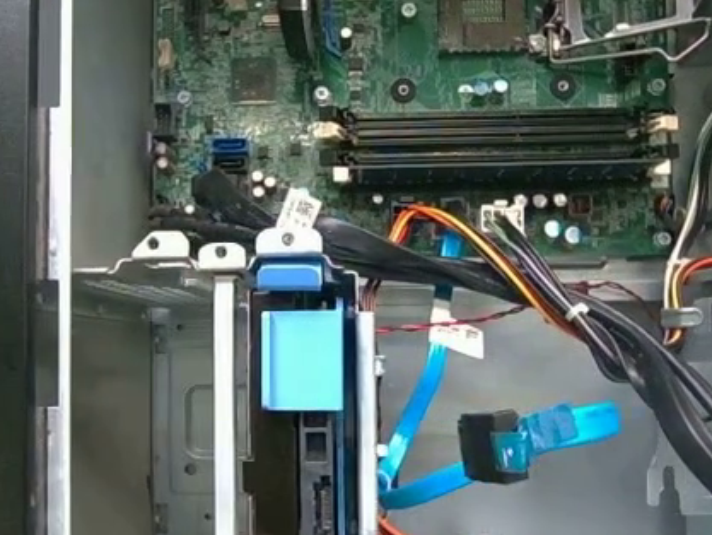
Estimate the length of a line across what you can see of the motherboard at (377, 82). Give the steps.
Actual size ≈ 24.4 cm
Edges: (154, 82), (670, 82)
Size in the image = 670 - 154 = 516 px
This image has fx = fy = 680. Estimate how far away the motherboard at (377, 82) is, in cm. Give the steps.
Depth = focal length × actual size / size in the image = 680 × 24.4 / 516 = 32.2 cm
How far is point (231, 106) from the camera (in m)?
0.325
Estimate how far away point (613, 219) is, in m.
0.314
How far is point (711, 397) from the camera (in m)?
0.230
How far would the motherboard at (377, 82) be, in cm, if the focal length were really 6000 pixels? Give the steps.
Depth = focal length × actual size / size in the image = 6000 × 24.4 / 516 = 283.7 cm
